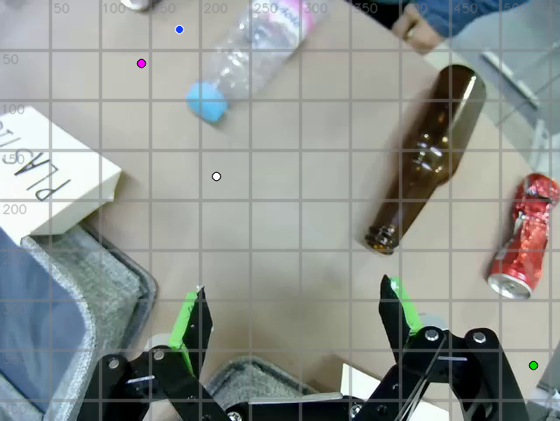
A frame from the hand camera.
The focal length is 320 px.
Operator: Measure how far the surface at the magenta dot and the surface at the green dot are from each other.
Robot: 55.5 centimeters
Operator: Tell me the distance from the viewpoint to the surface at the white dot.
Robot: 25.4 centimeters
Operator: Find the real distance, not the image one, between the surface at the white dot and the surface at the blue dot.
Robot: 15.6 centimeters
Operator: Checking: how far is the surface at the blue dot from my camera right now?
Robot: 26.4 centimeters
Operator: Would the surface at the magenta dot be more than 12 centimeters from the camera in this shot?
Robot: yes
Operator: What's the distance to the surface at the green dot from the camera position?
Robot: 27.6 centimeters
